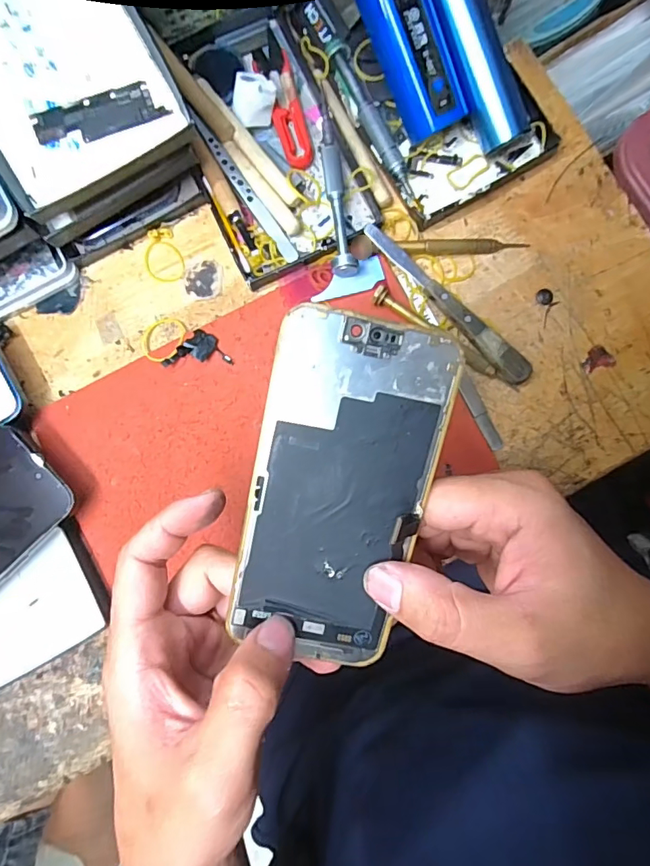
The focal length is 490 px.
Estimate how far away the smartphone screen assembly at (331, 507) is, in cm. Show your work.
Edges: (383, 321), (303, 658)
Physical size across the view ≈ 13.6 cm
Size in the image = √((383 - 303)² + (658 - 321)²) = 346 px
Depth = focal length · physical size / size in the image = 490 · 13.6 / 346 = 19.3 cm
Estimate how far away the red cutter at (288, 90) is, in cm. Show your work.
Edges: (267, 26), (310, 167)
Physical size across the view ≈ 9.8 cm
Size in the image = √((310 - 267)² + (167 - 26)²) = 147 px
Depth = focal length · physical size / size in the image = 490 · 9.8 / 147 = 32.7 cm
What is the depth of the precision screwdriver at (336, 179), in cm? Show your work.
Edges: (326, 104), (345, 277)
Physical size across the view ≈ 11.2 cm
Size in the image = √((345 - 326)² + (277 - 104)²) = 174 px
Depth = focal length · physical size / size in the image = 490 · 11.2 / 174 = 31.5 cm
